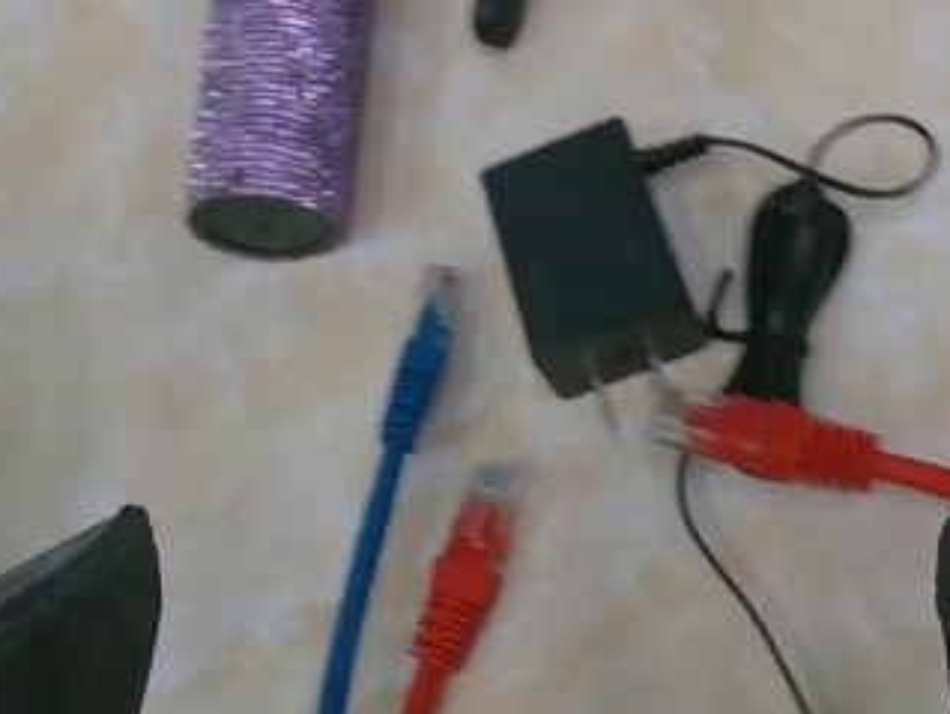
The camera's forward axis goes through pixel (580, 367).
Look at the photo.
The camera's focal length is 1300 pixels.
Question: Give the position of the black adapter in the camera frame (x right, y down, z forward), in inches.
Answer: (0.2, -0.4, 10.3)

